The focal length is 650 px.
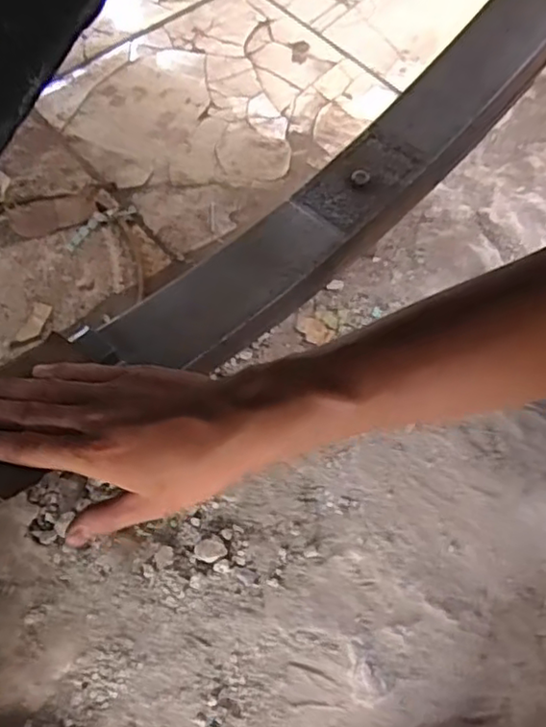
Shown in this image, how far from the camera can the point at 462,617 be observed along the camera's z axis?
0.589 meters

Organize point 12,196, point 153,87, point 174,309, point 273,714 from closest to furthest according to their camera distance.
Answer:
point 174,309 → point 273,714 → point 12,196 → point 153,87

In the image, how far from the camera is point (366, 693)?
55.8 cm

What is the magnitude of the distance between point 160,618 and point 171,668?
45mm

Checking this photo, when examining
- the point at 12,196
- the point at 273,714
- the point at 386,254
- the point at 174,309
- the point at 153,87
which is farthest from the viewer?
the point at 153,87

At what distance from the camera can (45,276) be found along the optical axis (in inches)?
31.04

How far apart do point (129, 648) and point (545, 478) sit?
0.435 m

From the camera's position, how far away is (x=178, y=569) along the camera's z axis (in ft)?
1.990

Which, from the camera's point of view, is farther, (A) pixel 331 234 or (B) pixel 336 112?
(B) pixel 336 112

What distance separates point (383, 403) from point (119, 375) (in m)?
0.153

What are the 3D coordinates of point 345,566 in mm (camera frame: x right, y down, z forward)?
(68, 195, 610)

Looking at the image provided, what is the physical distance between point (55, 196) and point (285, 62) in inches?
15.48

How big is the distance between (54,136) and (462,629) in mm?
799

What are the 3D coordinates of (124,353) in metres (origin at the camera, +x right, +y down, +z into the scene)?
(-0.099, -0.005, 0.431)

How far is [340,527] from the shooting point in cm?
63.1

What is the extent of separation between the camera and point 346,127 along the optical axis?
915 millimetres

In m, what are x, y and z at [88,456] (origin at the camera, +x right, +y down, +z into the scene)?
(-0.100, 0.052, 0.350)

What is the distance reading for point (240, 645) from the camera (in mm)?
584

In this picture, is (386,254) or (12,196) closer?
(386,254)

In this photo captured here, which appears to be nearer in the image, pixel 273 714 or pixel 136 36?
pixel 273 714

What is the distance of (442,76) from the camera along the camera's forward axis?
21.74 inches

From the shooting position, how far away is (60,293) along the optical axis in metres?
0.775

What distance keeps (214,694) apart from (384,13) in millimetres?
967
